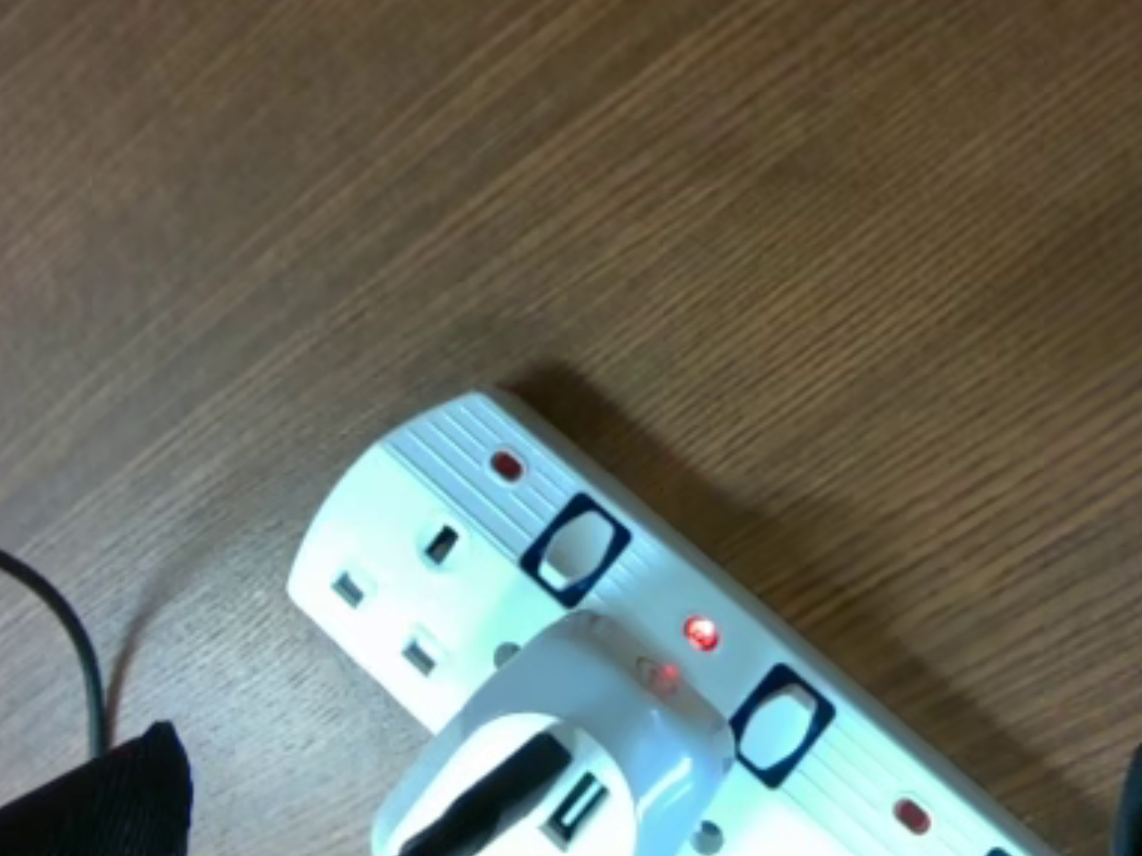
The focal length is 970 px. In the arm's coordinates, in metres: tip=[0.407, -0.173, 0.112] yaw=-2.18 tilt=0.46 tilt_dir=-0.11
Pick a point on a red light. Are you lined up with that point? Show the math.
Red light: at (700, 628)
Spot straight below the gripper: (785, 579)
Gap right in the image ≈ -0.016 m
Gap up in the image ≈ -0.007 m
Image right, in the arm's axes = (cos(yaw), sin(yaw)) = (cos(-2.18), sin(-2.18)) = (-0.572, -0.820)
Image up, in the arm's axes = (-sin(yaw), cos(yaw)) = (0.820, -0.572)
Move = gap right · image right + gap up · image up = -0.016 · (-0.572, -0.820) + (-0.007) · (0.820, -0.572) = (0.003, 0.017) m
New position = tip + move = (0.407, -0.173) + (0.003, 0.017) = (0.410, -0.156) m
Distance to move = √(0.003² + 0.017²) = 0.017 m
Lined up (within 0.02 m)? 0.017 < 0.02, so yes
